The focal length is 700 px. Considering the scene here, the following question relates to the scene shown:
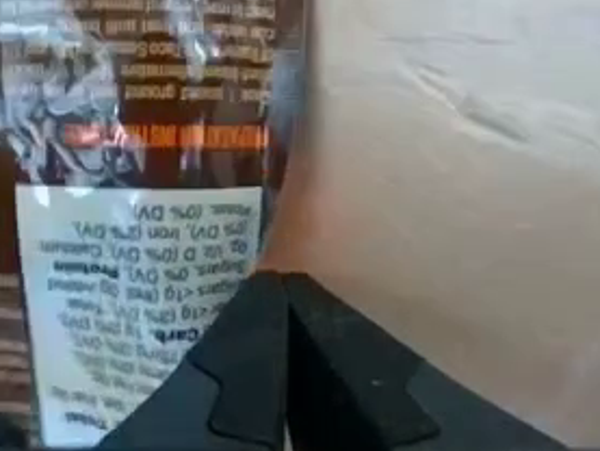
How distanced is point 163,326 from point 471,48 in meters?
0.06

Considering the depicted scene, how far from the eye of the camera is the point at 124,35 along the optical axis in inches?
4.11

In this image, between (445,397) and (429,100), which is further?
(429,100)

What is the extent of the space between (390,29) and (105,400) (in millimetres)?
75

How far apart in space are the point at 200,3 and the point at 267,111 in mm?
20

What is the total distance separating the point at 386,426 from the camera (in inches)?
2.50

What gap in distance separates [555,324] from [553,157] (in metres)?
0.02

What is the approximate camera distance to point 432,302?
107mm

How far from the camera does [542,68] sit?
9.3 cm

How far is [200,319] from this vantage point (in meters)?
0.11

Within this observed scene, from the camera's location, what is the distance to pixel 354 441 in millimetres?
69

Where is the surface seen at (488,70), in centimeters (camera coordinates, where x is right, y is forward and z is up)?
(2.5, 9.6, 2.1)

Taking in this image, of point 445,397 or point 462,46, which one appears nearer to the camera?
point 445,397

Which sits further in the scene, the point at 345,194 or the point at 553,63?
the point at 345,194

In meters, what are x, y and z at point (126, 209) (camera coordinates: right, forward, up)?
(-0.028, 0.109, 0.003)

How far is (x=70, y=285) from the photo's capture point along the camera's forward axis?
4.46 inches

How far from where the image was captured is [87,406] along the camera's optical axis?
118 millimetres

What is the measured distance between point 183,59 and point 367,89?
28mm

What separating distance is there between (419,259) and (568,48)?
0.04 m

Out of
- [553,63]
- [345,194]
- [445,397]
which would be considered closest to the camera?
[445,397]

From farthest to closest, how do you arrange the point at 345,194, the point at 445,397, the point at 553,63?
the point at 345,194
the point at 553,63
the point at 445,397

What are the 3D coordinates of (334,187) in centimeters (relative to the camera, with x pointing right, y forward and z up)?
(0.5, 11.3, 0.6)

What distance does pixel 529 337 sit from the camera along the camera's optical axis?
10.0 cm
